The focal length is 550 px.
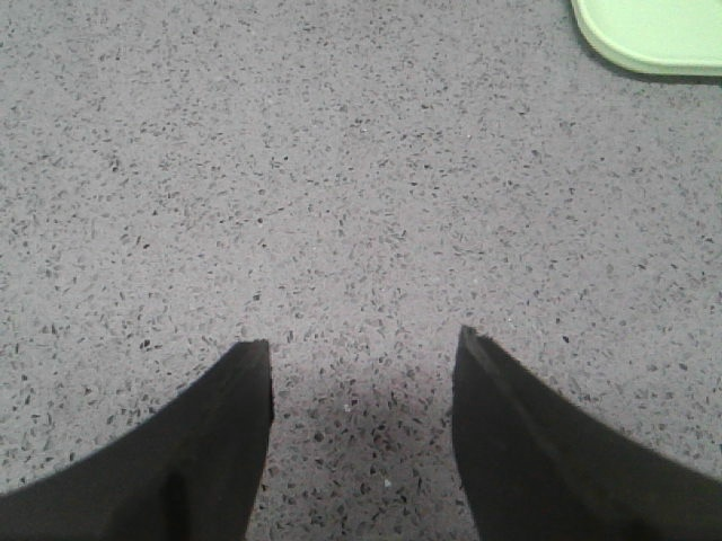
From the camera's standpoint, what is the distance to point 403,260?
0.212 metres

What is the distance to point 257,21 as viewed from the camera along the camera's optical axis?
272 mm

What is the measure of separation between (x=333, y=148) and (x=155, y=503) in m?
0.185

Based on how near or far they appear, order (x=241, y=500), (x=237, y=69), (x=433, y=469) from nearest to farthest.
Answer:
(x=241, y=500) < (x=433, y=469) < (x=237, y=69)

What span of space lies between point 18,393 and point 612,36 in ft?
0.935

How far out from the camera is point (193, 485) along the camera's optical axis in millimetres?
77

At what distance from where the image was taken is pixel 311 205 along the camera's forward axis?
222 mm

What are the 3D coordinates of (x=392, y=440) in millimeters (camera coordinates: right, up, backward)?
(10, -63, -180)

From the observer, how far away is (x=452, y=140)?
0.243 meters

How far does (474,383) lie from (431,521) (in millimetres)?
84

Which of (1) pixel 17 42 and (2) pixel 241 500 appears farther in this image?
(1) pixel 17 42

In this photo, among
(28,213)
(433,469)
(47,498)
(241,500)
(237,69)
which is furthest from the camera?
(237,69)

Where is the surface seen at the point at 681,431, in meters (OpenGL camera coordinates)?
(0.108, -0.063, -0.188)

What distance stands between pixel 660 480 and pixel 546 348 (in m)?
0.134

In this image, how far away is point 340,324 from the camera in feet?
0.651

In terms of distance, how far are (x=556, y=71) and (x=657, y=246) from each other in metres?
0.098

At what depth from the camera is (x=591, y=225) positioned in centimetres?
22.6

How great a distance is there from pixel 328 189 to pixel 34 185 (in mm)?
116

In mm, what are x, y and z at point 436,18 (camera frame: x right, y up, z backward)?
(37, 115, -281)

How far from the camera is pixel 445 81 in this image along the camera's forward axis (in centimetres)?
26.0

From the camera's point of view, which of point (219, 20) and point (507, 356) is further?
point (219, 20)

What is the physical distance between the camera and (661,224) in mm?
228

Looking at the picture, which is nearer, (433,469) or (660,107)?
(433,469)
